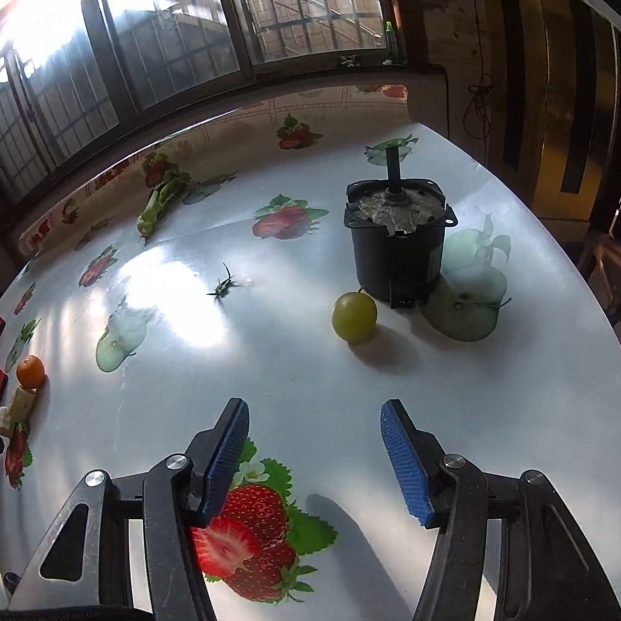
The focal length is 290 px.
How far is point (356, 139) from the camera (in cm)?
38.8
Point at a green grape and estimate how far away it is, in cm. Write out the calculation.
Position in the image: (354, 313)
Opposite edges: (354, 292), (354, 342)
Span in the image = 342 − 292 = 50 px
Actual span ≈ 2.8 cm
Depth = focal length × actual span / span in the image = 290 × 2.8 / 50 = 16.2 cm
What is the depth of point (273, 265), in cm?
22.7
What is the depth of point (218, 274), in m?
0.235
